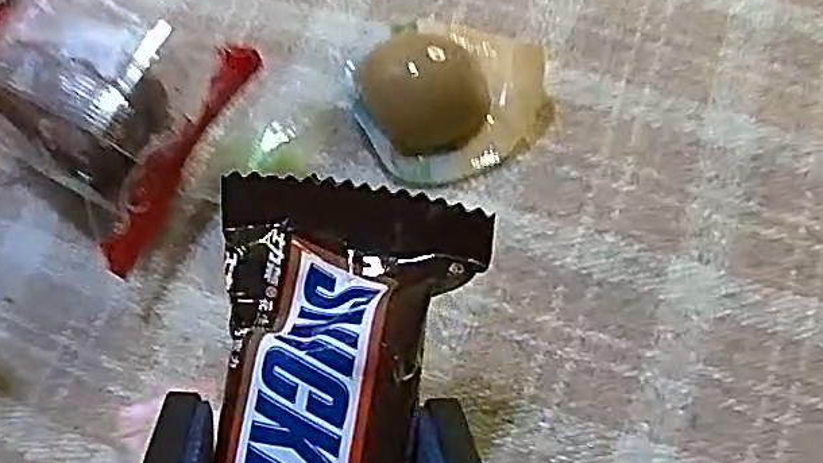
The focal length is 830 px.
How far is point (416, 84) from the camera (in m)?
0.17
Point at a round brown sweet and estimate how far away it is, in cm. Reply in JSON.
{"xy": [427, 91], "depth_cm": 17.3}
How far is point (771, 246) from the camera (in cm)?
15.7
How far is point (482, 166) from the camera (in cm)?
17.7
